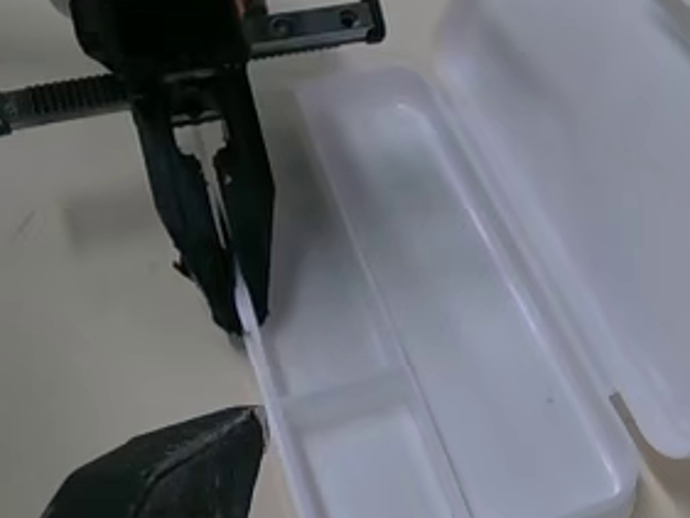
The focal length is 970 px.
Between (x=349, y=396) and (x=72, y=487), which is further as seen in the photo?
(x=349, y=396)

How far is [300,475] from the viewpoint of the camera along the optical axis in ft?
0.824

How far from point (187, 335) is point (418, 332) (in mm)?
68

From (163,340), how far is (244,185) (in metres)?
0.051

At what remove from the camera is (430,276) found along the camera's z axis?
29.8cm

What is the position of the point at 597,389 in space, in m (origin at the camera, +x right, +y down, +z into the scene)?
(0.070, 0.036, 0.261)

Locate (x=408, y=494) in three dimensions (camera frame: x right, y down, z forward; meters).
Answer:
(0.017, 0.061, 0.250)

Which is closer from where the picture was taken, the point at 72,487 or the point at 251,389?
the point at 72,487

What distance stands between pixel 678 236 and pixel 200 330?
14.1 centimetres

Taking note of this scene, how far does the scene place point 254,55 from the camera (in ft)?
1.029

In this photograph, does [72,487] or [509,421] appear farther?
[509,421]

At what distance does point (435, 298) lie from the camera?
29.2cm

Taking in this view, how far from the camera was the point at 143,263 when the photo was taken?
1.035 feet

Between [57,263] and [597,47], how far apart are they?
17.7cm

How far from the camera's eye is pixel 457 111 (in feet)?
1.131

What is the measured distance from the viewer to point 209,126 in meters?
0.306

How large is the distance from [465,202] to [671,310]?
9.3 centimetres

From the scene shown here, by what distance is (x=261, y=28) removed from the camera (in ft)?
1.009

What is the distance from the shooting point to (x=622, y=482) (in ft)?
0.794

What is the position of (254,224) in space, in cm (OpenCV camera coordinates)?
(-2.5, -1.0, 29.1)

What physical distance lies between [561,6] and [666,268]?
9.3 centimetres
